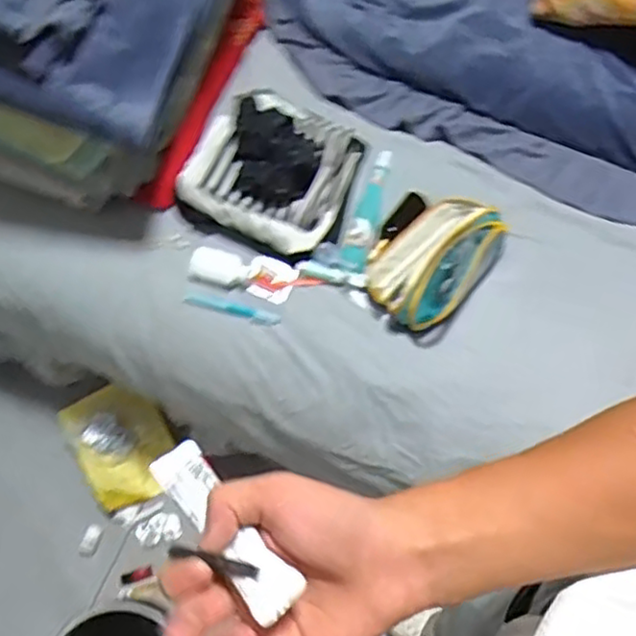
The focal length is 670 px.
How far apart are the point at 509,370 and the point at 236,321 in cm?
42.3

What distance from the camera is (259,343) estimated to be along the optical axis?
1016 millimetres

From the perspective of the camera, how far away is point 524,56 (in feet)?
3.703

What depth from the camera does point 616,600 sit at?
359 mm

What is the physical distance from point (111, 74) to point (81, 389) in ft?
2.649

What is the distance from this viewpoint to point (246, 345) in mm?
1020

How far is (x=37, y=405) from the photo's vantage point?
1.467 m

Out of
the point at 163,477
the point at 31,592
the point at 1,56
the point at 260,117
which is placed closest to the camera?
the point at 163,477

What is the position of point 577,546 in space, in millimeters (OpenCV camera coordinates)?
(135, 118, 348)

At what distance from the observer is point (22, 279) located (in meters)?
1.074

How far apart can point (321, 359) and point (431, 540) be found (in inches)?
26.23

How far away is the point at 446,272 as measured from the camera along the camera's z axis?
94.9 centimetres

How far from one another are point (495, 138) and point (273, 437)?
632 millimetres

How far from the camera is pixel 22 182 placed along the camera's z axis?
3.665 ft

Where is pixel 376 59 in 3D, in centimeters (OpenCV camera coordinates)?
(10.5, -46.6, 120.6)

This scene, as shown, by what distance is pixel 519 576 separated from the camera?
0.349 m

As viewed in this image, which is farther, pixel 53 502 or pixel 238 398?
pixel 53 502

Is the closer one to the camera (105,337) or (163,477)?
(163,477)

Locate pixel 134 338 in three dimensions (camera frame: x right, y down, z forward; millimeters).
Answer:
(-288, 33, 1056)

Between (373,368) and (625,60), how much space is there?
2.216 ft

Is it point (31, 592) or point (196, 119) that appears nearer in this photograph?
point (196, 119)

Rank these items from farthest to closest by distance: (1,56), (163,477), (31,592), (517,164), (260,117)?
1. (31,592)
2. (517,164)
3. (260,117)
4. (1,56)
5. (163,477)

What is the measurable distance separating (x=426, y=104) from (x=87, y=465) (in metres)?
0.998
